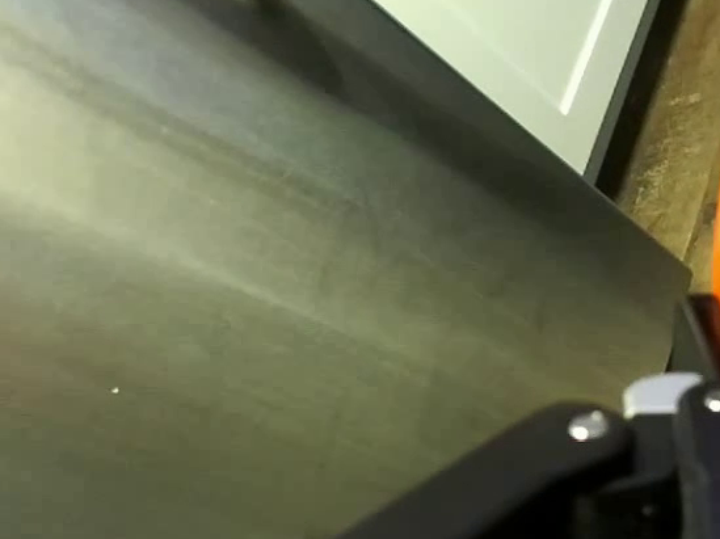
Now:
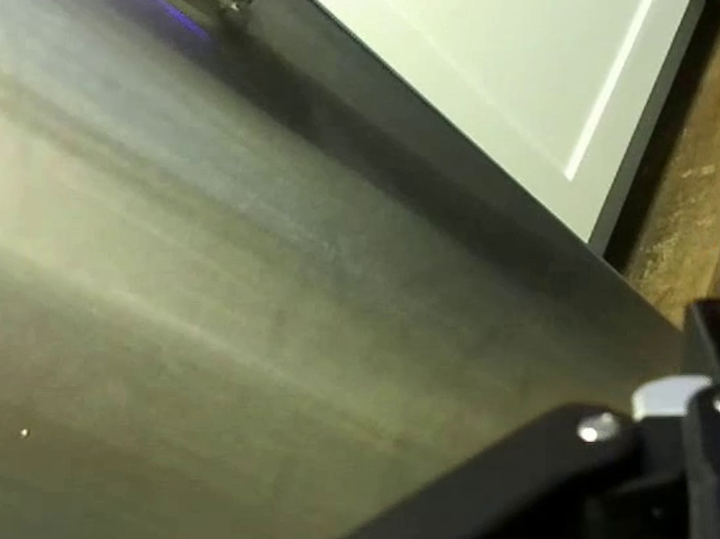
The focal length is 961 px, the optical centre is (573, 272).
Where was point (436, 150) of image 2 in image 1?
[453, 105]
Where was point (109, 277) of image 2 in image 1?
[177, 247]
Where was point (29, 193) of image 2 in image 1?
[103, 175]
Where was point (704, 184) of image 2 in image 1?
[691, 112]
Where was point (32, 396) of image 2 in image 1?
[120, 358]
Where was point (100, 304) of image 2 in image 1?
[171, 272]
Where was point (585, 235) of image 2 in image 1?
[582, 168]
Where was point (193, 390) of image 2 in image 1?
[255, 343]
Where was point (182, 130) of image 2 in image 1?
[230, 106]
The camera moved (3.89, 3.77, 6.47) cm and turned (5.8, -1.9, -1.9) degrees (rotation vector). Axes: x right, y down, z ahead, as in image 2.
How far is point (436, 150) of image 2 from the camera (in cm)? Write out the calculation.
In image 1: (453, 105)
Lens distortion: small
With the camera's turn undone = (453, 105) rotated by (-5.8, 1.9, 1.9) degrees = (490, 201)
Disparity in x = 490 − 436 = 54 px
Pixels from centre = 490 − 573 = -83 px
Depth = (focal length × move right − pixels from centre × move ahead) / disparity = (961 × 3.89 − (-83) × 6.47) / 54 = (3738.29 − (-537.01)) / 54 = 4275.3 / 54 = 79.2 cm
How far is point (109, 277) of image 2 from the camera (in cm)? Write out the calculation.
In image 1: (177, 247)
Lens distortion: small
With the camera's turn undone = (177, 247) rotated by (-5.8, 1.9, 1.9) degrees = (213, 332)
Disparity in x = 213 − 109 = 104 px
Pixels from centre = 213 − 573 = -360 px
Depth = (focal length × move right − pixels from centre × move ahead) / disparity = (961 × 3.89 − (-360) × 6.47) / 104 = (3738.29 − (-2329.2)) / 104 = 6067.49 / 104 = 58.3 cm
